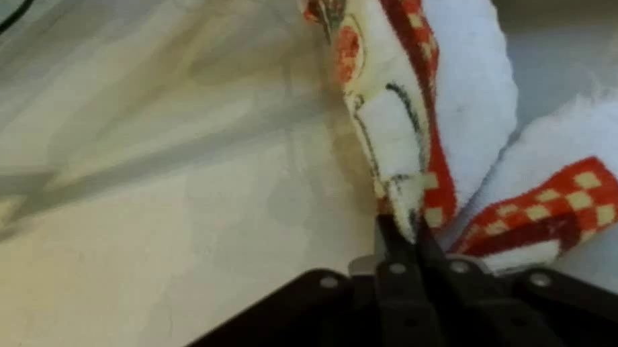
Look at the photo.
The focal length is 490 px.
### Depth of the cloth at <419, 88> from the viewer?
15.8 cm

### For this image, determine the depth of the spot at <194, 219>.
30.4 cm

### Is the spot at <41, 125> further back in the scene than the spot at <371, 88>? Return a boolean.
true

